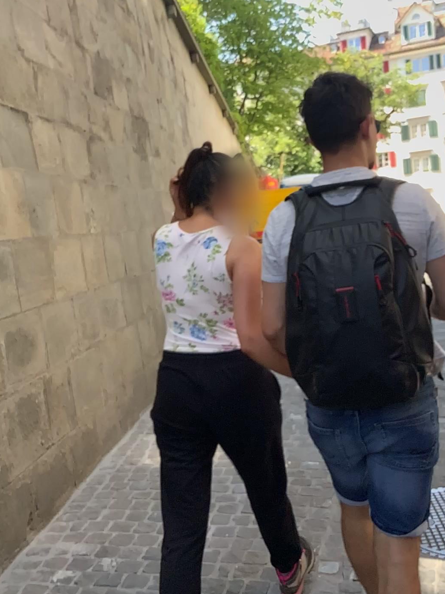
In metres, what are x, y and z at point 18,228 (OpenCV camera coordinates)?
(-1.01, -0.34, 3.40)

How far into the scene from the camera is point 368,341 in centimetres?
155

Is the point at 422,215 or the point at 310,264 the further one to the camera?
the point at 422,215

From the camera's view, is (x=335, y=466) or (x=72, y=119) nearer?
(x=335, y=466)

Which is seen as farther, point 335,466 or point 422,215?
point 335,466

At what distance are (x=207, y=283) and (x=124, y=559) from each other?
1.49 metres

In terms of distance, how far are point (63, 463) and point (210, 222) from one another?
2.08 metres

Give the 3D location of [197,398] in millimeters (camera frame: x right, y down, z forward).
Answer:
(-74, 305, 2078)

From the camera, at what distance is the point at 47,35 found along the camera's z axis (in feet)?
13.8

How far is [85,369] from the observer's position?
4233 millimetres

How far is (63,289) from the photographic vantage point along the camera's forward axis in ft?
12.9

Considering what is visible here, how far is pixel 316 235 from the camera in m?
1.64

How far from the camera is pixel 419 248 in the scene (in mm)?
1702

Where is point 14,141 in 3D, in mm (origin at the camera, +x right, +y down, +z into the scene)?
(-1053, -786, 3492)

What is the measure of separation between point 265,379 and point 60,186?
2399 mm

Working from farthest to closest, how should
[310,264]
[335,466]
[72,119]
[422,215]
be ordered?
[72,119]
[335,466]
[422,215]
[310,264]

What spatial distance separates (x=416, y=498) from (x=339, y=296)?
1.98ft

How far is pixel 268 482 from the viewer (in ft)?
7.46

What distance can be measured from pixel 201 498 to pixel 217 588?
0.72m

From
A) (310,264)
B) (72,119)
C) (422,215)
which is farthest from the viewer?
(72,119)

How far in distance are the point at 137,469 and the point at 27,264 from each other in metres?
1.35

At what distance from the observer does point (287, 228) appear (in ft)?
5.73

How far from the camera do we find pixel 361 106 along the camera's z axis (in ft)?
5.78
